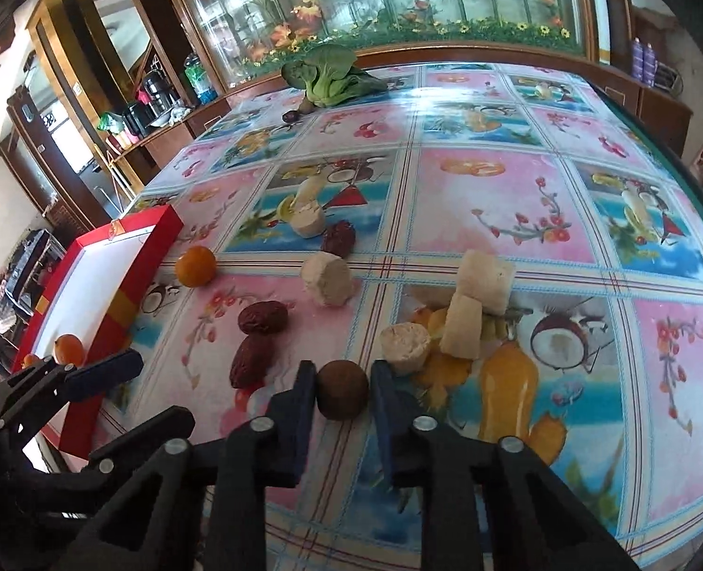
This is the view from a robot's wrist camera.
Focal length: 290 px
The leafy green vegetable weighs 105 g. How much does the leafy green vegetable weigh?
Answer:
105 g
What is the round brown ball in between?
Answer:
It is between the two black jaws of the gripper.
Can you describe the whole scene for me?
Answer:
A black gripper reaches over a table covered with a colorful patterned cloth, with a round brown object between its jaws. Scattered around are dark red wrinkled fruits, pale chunky pieces, small orange fruits and a leafy green vegetable. A red-edged box with a white interior sits on the left, and the room behind has wooden furniture and a decorated glass panel.
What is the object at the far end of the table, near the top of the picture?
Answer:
It is a leafy green vegetable with pale stalks.
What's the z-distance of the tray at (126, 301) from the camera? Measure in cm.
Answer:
18.4 centimetres
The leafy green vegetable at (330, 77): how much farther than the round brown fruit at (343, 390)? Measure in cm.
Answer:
22.9 centimetres
